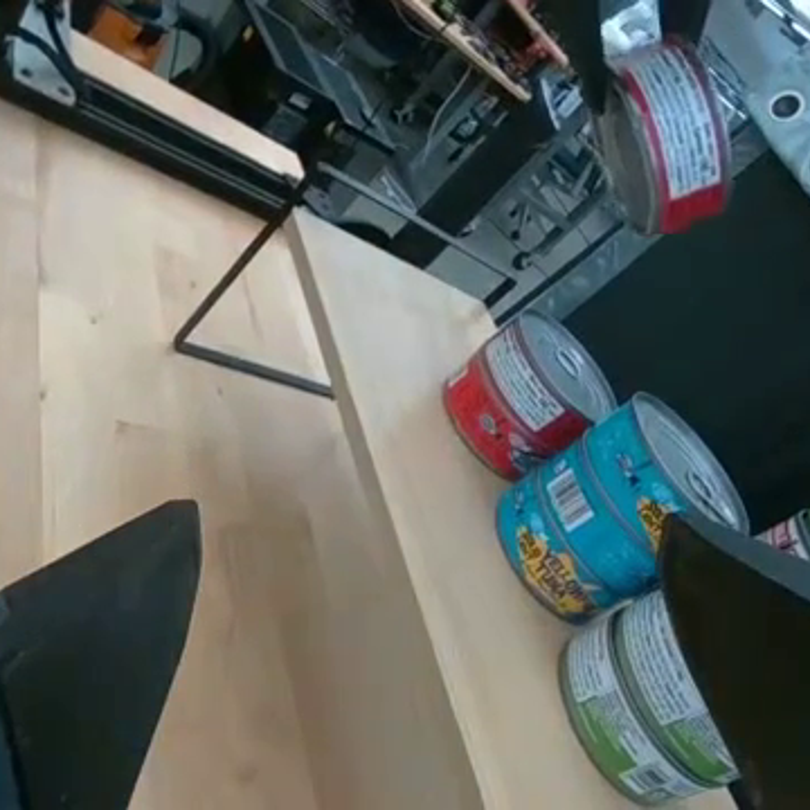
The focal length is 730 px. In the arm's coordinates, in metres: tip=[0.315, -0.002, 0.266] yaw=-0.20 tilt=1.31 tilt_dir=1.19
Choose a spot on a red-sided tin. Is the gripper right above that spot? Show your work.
Red-sided tin: pixel (664, 136)
Spot straight below the gripper: below the image
Offset right in the image ≈ 0.101 m
Offset up in the image ≈ 0.232 m
Image right, in the arm's axes = (cos(yaw), sin(yaw)) = (cos(-0.20), sin(-0.20)) = (0.980, -0.199)
Image up, in the arm's axes = (-sin(yaw), cos(yaw)) = (0.199, 0.980)
Move = offset right × image right + offset up × image up = 0.101 × (0.980, -0.199) + 0.232 × (0.199, 0.980) = (0.145, 0.207) m
Target = tip + move = (0.315, -0.002) + (0.145, 0.207) = (0.460, 0.205) m
Distance to move = √(0.145² + 0.207²) = 0.253 m
Lined up (within 0.02 m)? 0.253 ≥ 0.02, so no
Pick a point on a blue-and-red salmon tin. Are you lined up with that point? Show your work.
Blue-and-red salmon tin: pixel (583, 514)
Spot straight below the gripper: below the image
Offset right in the image ≈ 0.176 m
Offset up in the image ≈ 0.167 m
Image right, in the arm's axes = (cos(yaw), sin(yaw)) = (cos(-0.20), sin(-0.20)) = (0.980, -0.199)
Image up, in the arm's axes = (-sin(yaw), cos(yaw)) = (0.199, 0.980)
Move = offset right × image right + offset up × image up = 0.176 × (0.980, -0.199) + 0.167 × (0.199, 0.980) = (0.206, 0.129) m
Target = tip + move = (0.315, -0.002) + (0.206, 0.129) = (0.521, 0.127) m
Distance to move = √(0.206² + 0.129²) = 0.243 m
Lined up (within 0.02 m)? 0.243 ≥ 0.02, so no
